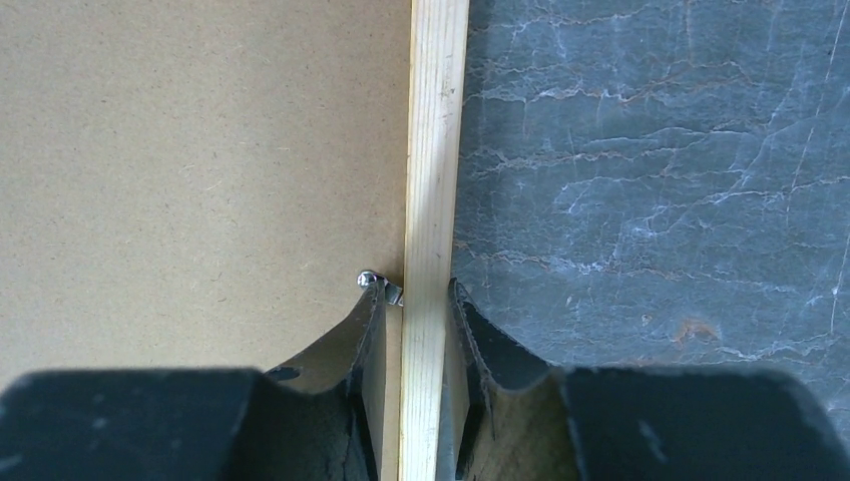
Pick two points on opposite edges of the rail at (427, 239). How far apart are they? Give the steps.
True size ~ 1.5 cm
Edge pixels: (405, 239), (452, 241)
Size in pixels = sqrt((452 - 405)**2 + (241 - 239)**2) = 47 px
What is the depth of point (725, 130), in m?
0.144
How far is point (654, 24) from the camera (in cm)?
13.2
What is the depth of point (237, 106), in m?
0.130
